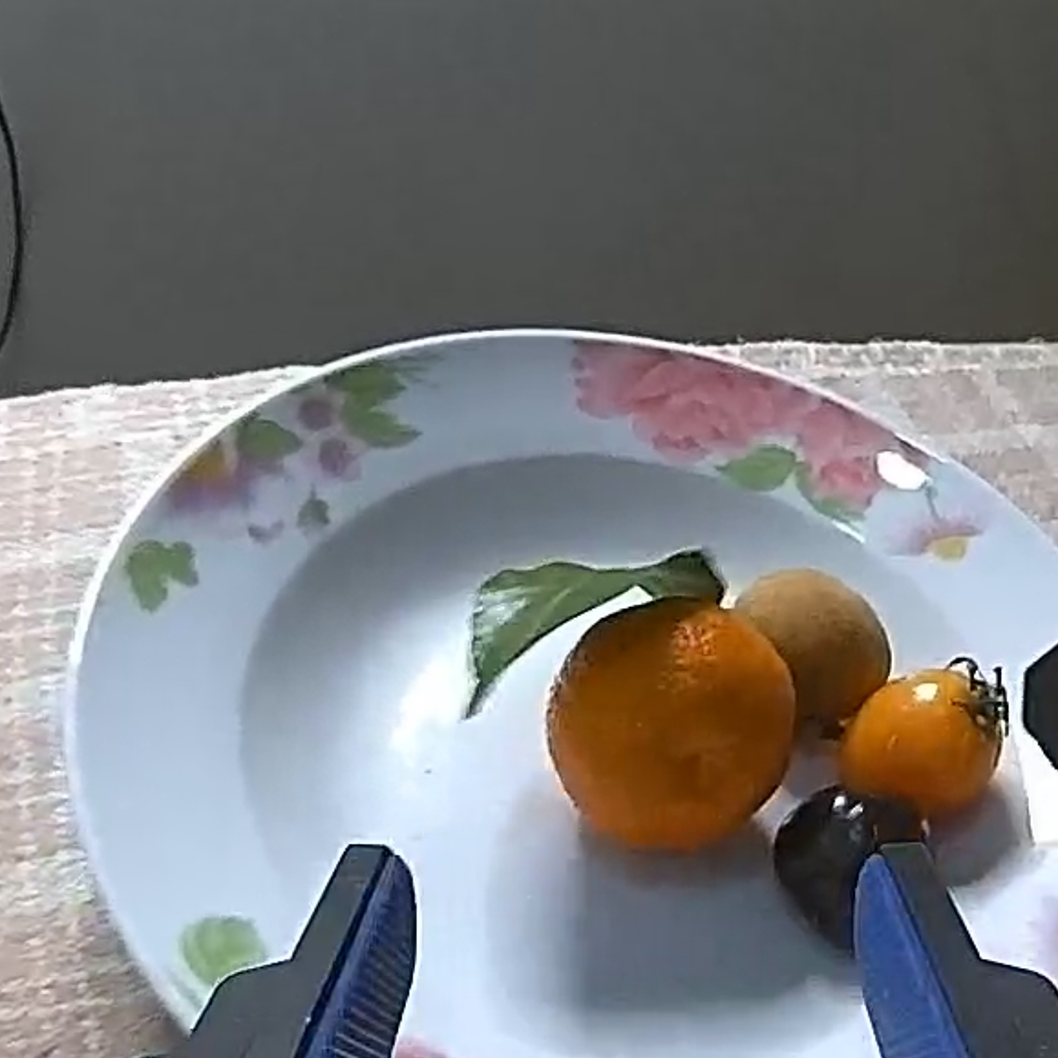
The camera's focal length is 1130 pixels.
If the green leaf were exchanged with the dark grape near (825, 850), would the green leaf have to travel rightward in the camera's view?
yes
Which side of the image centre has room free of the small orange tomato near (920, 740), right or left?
left
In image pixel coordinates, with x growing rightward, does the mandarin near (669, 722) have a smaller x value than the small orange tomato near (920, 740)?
yes
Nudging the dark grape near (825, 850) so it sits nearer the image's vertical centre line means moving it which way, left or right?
left
